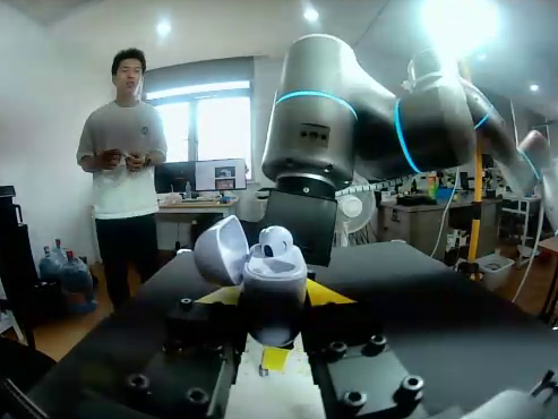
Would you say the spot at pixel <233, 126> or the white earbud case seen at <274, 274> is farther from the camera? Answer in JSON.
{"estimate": "spot at pixel <233, 126>"}
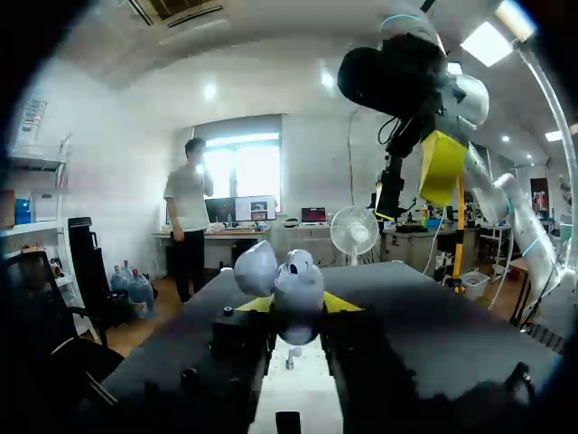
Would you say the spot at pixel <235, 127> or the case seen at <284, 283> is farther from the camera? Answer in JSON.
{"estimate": "spot at pixel <235, 127>"}
